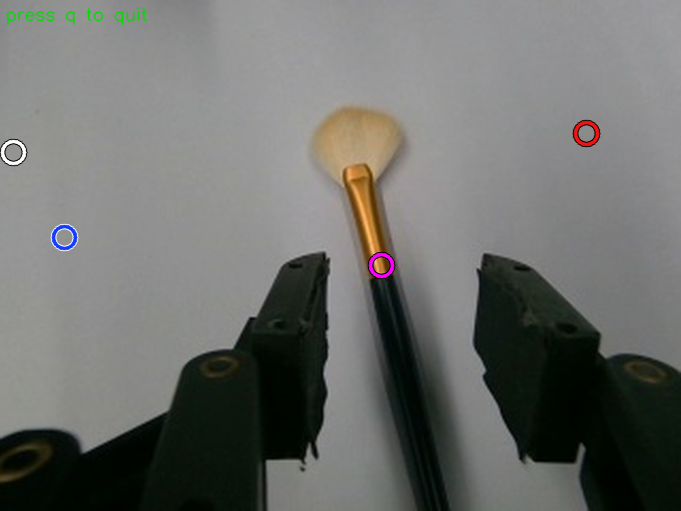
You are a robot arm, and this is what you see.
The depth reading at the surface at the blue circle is 15.2 cm.
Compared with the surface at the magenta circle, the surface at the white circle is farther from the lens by 3.0 cm.
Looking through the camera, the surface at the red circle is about 14.1 cm away.
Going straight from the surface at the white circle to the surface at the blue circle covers 3.9 cm.
